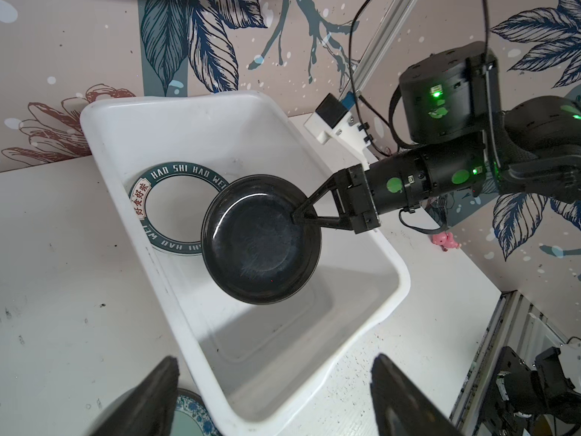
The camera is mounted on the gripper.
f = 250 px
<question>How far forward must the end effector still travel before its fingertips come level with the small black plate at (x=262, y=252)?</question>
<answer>Around 218 millimeters</answer>
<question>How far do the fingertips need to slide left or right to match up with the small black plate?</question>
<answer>Left by 12 millimeters</answer>
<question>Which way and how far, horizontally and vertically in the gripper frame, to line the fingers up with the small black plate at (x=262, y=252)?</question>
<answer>Left by 12 millimeters, down by 95 millimeters</answer>
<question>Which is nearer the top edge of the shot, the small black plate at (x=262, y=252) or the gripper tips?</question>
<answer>The small black plate at (x=262, y=252)</answer>
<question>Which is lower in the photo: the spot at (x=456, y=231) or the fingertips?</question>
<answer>The fingertips</answer>
